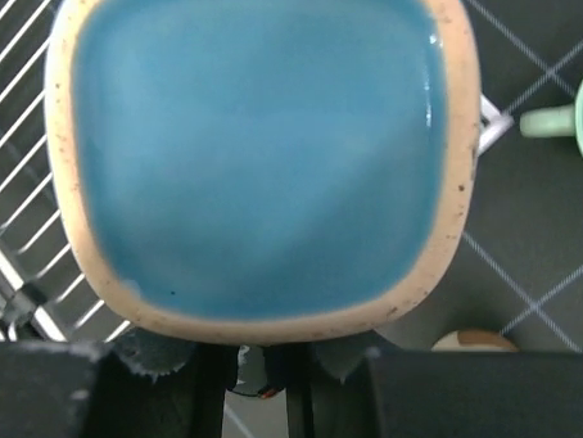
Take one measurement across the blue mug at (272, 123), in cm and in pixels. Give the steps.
Actual size ~ 5.9 cm
Opposite edges: (46, 123), (478, 123)
Size in the image = 478 - 46 = 432 px
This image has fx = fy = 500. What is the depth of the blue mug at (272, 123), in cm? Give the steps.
Distance = focal length * actual size / size in the image = 500 * 5.9 / 432 = 6.8 cm
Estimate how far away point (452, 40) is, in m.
0.065
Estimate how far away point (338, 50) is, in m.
0.065
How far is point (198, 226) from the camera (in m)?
0.071
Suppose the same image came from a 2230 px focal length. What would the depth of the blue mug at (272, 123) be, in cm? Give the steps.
Distance = focal length * actual size / size in the image = 2230 * 5.9 / 432 = 30.5 cm
